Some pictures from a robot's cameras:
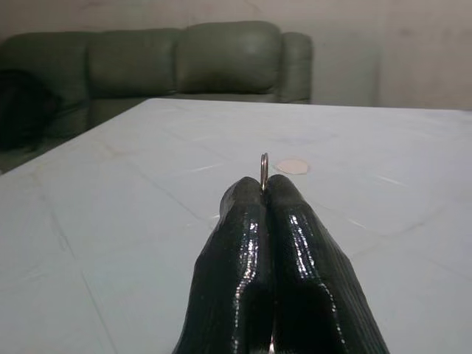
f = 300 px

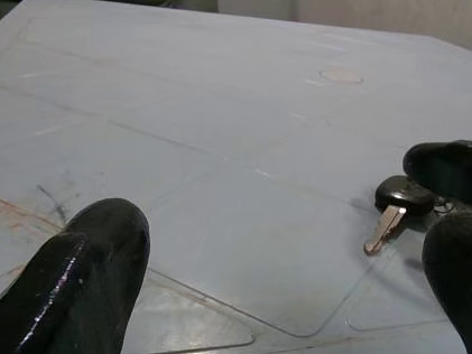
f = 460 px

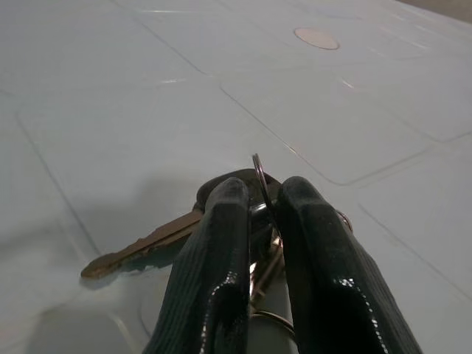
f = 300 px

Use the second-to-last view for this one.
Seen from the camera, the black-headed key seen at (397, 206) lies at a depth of two hundred forty-seven millimetres.
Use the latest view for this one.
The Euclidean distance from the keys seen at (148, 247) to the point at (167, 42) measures one hundred seventy-nine millimetres.
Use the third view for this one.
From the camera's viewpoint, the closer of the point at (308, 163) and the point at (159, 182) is the point at (159, 182).
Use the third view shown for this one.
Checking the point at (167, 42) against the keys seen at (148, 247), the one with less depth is the keys seen at (148, 247).
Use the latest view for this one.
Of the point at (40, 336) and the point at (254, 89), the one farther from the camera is the point at (254, 89).
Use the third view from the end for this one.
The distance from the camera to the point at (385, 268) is two hundred thirty-one millimetres.
